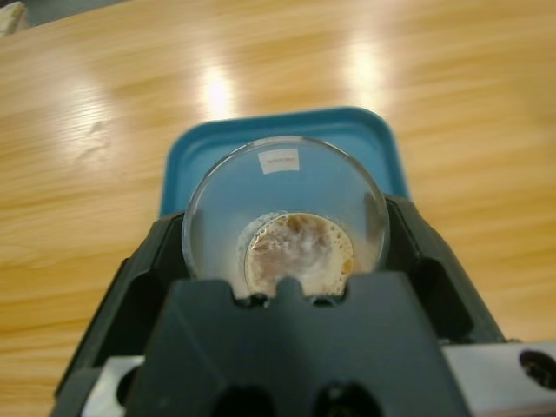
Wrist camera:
- Hey, which is nearer the camera, the point at (x=125, y=72) or the point at (x=424, y=103)?
(A) the point at (x=424, y=103)
(B) the point at (x=125, y=72)
- (A)
- Which is at a greater distance from the camera, the point at (x=315, y=90) or the point at (x=464, y=138)?
(A) the point at (x=315, y=90)
(B) the point at (x=464, y=138)
- (A)
- Depth estimate for the point at (x=254, y=120), please.
(A) 0.204 m
(B) 0.102 m
(C) 0.144 m
- (A)
- Taking depth into account, what's the distance between the point at (x=55, y=166) and the point at (x=424, y=103)?
(A) 0.056 m
(B) 0.099 m
(C) 0.316 m
(D) 0.177 m
- (C)
- What is the depth value of the point at (x=55, y=166)?
(A) 0.224 m
(B) 0.442 m
- (A)
- what depth is the point at (x=148, y=217) at
(A) 0.104 m
(B) 0.195 m
- (B)
- Next, the distance between the point at (x=315, y=90) and the point at (x=148, y=217).
(A) 0.088 m
(B) 0.172 m
(C) 0.334 m
- (B)
